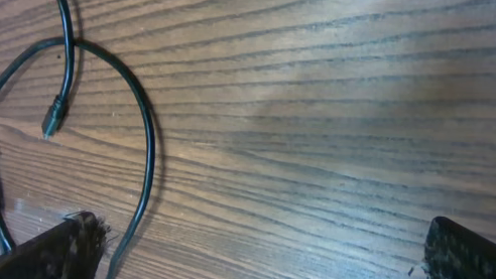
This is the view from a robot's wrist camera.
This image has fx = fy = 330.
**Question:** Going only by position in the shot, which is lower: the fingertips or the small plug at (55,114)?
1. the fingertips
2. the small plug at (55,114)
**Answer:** 1. the fingertips

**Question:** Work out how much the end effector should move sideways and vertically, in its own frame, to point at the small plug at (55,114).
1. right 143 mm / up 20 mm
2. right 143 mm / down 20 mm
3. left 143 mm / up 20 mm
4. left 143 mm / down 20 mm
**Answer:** 4. left 143 mm / down 20 mm

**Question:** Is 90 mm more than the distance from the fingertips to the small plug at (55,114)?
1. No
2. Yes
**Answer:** 1. No

